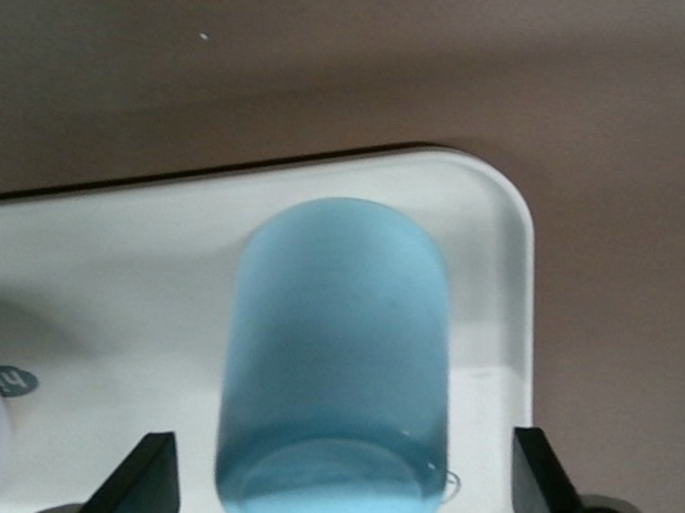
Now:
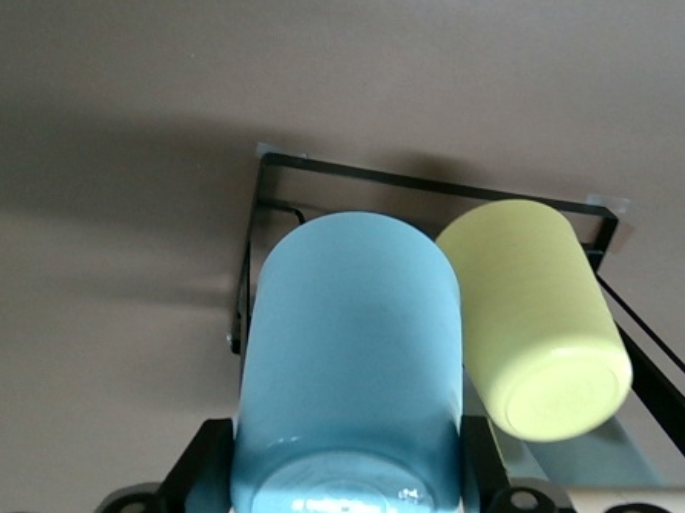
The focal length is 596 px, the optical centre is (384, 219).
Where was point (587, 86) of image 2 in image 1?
out of view
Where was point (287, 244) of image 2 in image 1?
moved
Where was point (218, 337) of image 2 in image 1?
out of view
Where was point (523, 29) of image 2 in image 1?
out of view
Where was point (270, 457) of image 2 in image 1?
moved
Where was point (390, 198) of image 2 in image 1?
out of view
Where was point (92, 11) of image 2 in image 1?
out of view
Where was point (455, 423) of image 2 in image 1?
on the gripper
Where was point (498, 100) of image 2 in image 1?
out of view
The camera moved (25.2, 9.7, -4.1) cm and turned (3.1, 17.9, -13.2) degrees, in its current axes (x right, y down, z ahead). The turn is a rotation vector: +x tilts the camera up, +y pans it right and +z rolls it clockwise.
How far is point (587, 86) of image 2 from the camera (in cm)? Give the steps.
Match in image 1: out of view, so can't triangulate
Estimated depth ~ 34.8 cm
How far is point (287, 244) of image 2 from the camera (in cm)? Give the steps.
Match in image 1: it moved, so can't triangulate
Estimated depth ~ 19.2 cm
